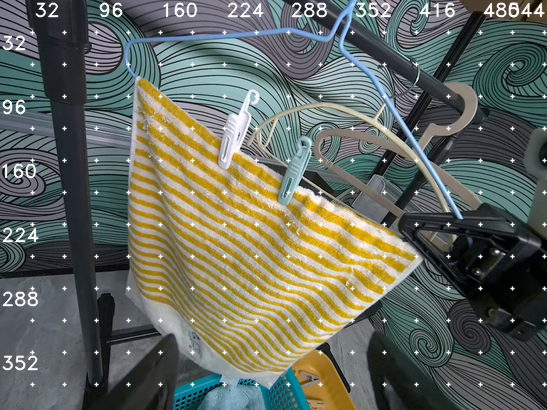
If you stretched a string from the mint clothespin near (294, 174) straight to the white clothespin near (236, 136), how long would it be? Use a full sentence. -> The distance from the mint clothespin near (294, 174) to the white clothespin near (236, 136) is 6.7 cm.
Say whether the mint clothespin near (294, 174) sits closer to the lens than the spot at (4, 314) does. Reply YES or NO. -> YES
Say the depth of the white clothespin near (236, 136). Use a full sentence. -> The z-distance from the camera to the white clothespin near (236, 136) is 22.7 cm.
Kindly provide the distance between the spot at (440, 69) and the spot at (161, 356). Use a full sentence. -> From the spot at (440, 69) to the spot at (161, 356) it is 100.6 cm.
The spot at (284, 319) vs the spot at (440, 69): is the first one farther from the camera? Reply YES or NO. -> NO
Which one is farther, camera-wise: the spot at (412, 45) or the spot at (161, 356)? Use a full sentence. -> Of the two, the spot at (412, 45) and the spot at (161, 356), the farther is the spot at (412, 45).
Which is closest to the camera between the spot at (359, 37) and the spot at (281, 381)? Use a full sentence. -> Checking the spot at (359, 37) against the spot at (281, 381), the one with less depth is the spot at (359, 37).
